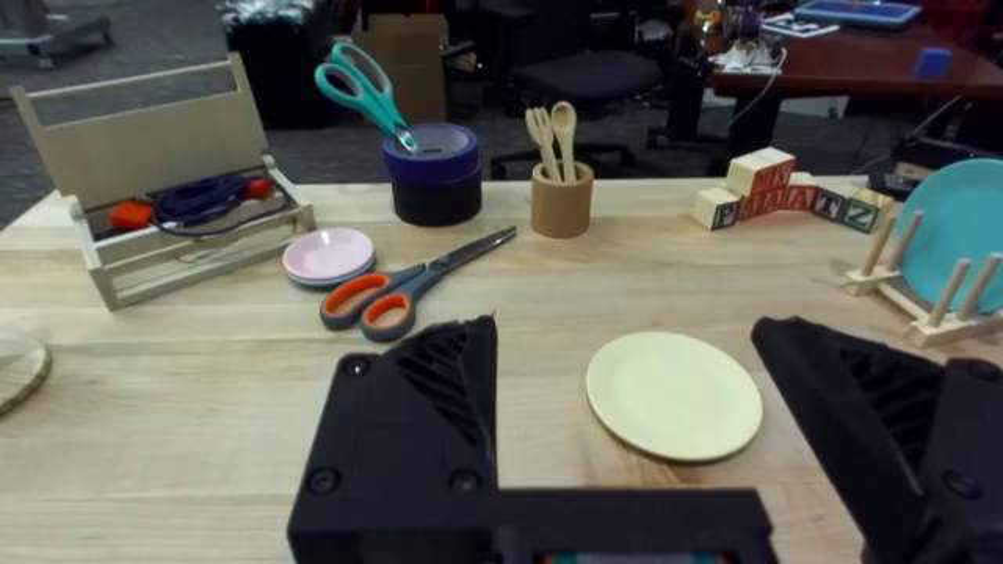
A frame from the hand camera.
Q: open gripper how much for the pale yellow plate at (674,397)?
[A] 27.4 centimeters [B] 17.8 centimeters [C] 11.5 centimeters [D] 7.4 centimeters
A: C
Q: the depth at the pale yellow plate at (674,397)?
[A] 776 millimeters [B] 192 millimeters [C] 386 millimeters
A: C
